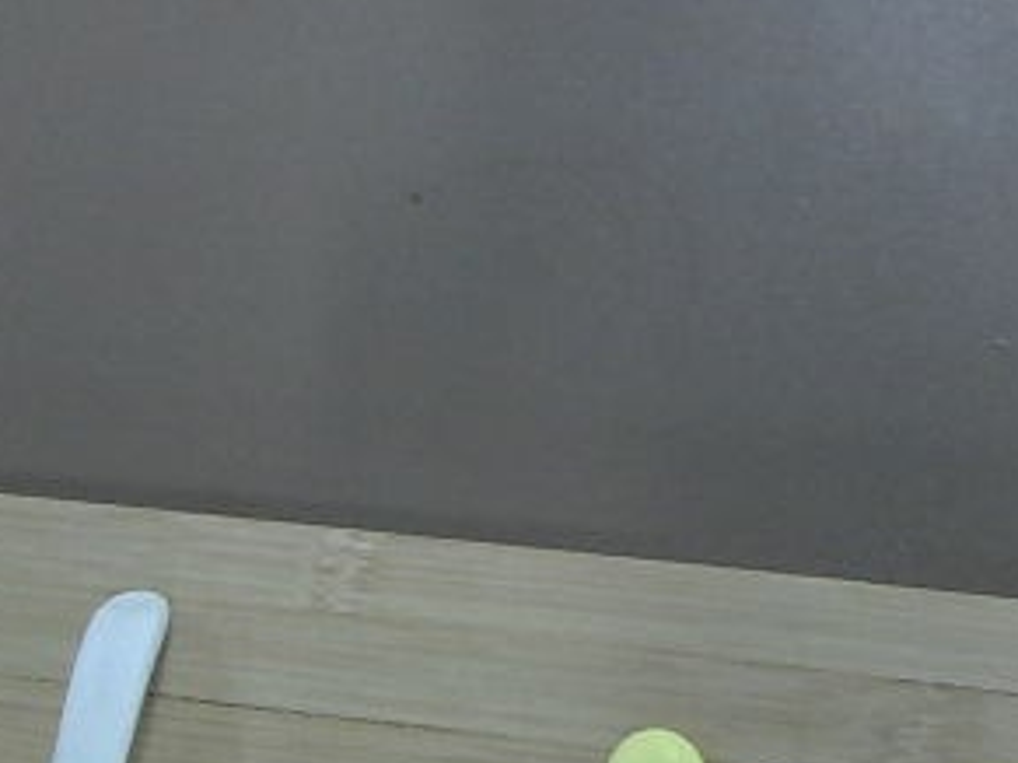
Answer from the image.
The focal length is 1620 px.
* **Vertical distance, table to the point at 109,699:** 25mm
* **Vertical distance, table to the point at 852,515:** 0mm
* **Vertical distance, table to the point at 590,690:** 17mm
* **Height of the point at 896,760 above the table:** 17mm
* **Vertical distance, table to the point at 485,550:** 17mm
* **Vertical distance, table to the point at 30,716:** 17mm
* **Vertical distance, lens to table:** 388mm
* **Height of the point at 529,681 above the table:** 17mm
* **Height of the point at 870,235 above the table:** 0mm
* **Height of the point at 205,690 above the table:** 17mm
